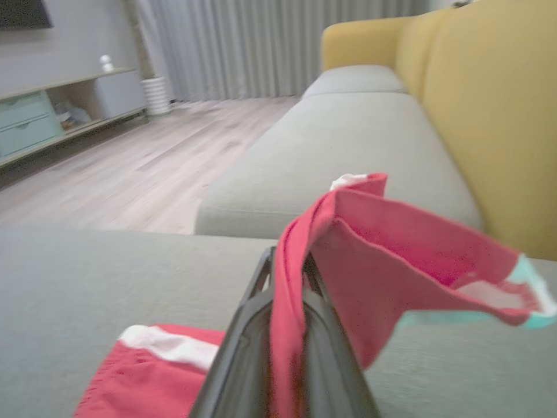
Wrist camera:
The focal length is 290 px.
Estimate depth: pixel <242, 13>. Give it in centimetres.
Close to 329.1 centimetres.

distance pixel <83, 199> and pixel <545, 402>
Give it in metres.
Straight line: 1.840 metres.

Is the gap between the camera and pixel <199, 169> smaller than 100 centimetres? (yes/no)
no

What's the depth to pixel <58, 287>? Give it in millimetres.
It's about 339 millimetres away.

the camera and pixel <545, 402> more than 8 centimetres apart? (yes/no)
yes

